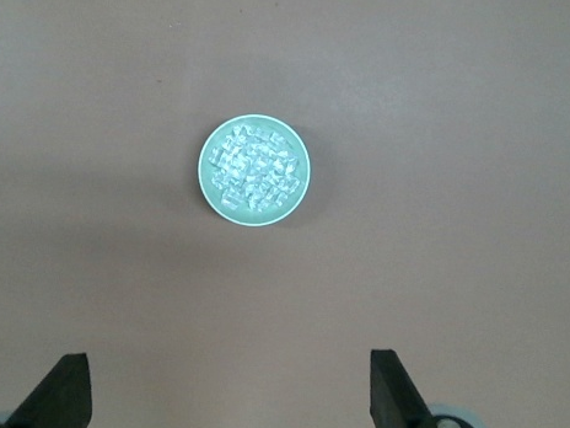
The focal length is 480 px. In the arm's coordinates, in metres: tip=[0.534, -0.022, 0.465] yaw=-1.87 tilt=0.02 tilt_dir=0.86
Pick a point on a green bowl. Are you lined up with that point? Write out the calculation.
Green bowl: pixel (243, 215)
Spot straight below the gripper: (256, 195)
Gap right in the picture ~ -0.017 m
Gap up in the picture ~ -0.024 m
Picture right, in the arm's axes = (cos(yaw), sin(yaw)) = (cos(-1.87), sin(-1.87)) = (-0.295, -0.956)
Picture up, in the arm's axes = (-sin(yaw), cos(yaw)) = (0.956, -0.295)
Move = gap right * picture right + gap up * picture up = -0.017 * (-0.295, -0.956) + (-0.024) * (0.956, -0.295) = (-0.018, 0.023) m
Target = tip + move = (0.534, -0.022) + (-0.018, 0.023) = (0.516, 0.001) m
Length of the move = sqrt((-0.018)**2 + 0.023**2) = 0.029 m
Lined up (within 0.02 m)? 0.029 >= 0.02, so no
